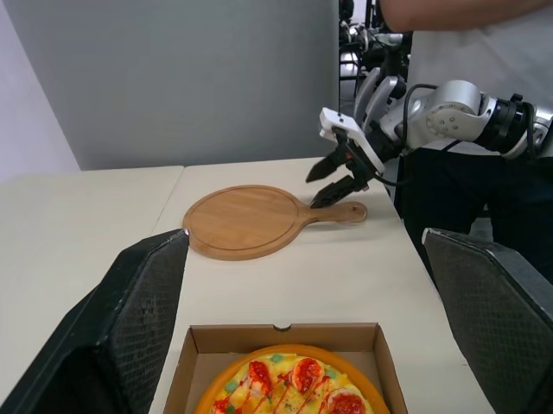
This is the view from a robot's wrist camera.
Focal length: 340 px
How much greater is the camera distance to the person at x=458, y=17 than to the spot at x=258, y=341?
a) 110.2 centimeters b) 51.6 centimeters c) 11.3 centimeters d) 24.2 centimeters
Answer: c
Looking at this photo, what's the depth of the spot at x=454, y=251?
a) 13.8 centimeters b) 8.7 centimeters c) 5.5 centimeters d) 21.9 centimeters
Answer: b
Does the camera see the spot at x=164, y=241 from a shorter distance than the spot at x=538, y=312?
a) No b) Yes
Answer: a
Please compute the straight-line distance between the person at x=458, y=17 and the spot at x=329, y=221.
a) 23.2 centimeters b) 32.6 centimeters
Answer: b
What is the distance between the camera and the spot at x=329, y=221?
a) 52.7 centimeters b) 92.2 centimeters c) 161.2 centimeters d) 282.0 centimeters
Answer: a
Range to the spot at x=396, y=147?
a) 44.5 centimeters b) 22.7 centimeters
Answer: a
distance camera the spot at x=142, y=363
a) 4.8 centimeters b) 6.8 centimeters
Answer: b
